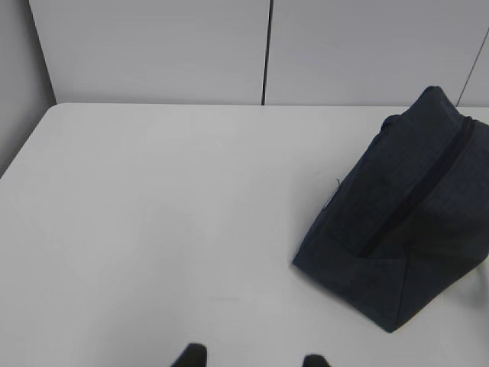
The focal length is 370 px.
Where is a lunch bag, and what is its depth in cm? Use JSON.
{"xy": [405, 222], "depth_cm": 34.2}
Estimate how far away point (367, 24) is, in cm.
70.0
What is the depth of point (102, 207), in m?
0.529
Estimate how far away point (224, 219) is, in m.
0.520
